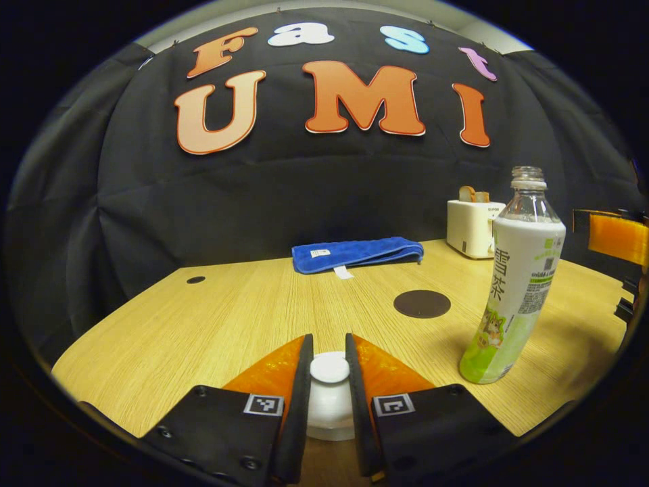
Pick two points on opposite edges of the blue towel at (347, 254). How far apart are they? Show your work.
Actual size ~ 34.2 cm
Edges: (293, 261), (421, 246)
Apparent size = sqrt((421 - 293)**2 + (261 - 246)**2) = 129 px
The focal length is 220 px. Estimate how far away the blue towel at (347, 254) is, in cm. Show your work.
Distance = focal length * actual size / apparent size = 220 * 34.2 / 129 = 58.3 cm
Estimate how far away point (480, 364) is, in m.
0.132
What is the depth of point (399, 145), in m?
0.519
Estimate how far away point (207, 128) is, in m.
0.475
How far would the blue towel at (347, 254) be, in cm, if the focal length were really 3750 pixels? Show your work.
Distance = focal length * actual size / apparent size = 3750 * 34.2 / 129 = 994.2 cm
